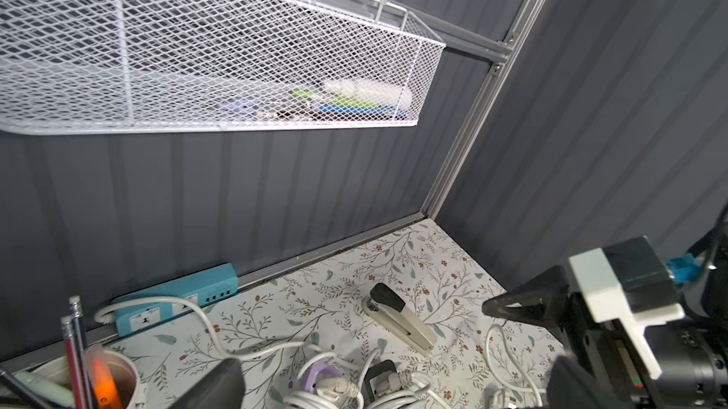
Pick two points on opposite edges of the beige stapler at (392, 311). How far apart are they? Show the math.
Physical size ≈ 14.1 cm
Edge pixels: (369, 294), (434, 343)
Apparent size = √((434 - 369)² + (343 - 294)²) = 81 px
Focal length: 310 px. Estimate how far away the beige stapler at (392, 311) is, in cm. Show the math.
Depth = focal length × physical size / apparent size = 310 × 14.1 / 81 = 54.0 cm
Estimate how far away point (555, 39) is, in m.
0.66
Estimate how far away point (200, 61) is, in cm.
29.3
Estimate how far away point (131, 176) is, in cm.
35.5
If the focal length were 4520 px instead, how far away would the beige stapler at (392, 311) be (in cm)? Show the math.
Depth = focal length × physical size / apparent size = 4520 × 14.1 / 81 = 786.8 cm
